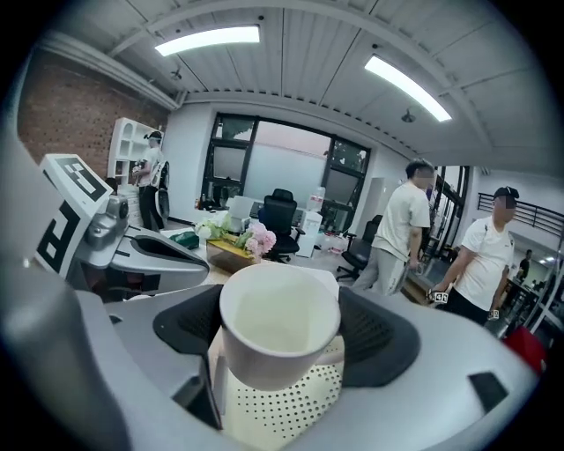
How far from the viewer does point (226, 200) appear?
114.90 inches

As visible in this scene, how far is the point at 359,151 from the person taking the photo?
8.453 ft

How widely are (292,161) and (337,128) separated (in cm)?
114.5

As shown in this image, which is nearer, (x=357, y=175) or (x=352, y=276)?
(x=352, y=276)

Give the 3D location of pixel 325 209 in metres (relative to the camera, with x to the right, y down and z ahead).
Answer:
(1.007, -0.350, 2.999)

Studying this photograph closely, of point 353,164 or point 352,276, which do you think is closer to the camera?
point 352,276

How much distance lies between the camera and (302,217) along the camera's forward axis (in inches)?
96.42

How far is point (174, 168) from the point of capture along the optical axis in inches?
90.04

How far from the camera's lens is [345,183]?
2.80 meters

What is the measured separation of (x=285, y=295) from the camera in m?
0.09

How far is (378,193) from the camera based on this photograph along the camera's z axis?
2.15 metres

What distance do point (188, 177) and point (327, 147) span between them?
3.02 meters

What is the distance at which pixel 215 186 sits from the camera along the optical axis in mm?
2845

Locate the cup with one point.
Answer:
(281, 321)

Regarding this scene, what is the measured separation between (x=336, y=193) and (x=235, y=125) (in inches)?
107.19

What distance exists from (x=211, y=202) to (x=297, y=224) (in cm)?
208.7

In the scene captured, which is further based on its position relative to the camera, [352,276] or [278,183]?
[278,183]

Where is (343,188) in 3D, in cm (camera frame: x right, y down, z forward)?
(139.2, -82.8, 283.2)
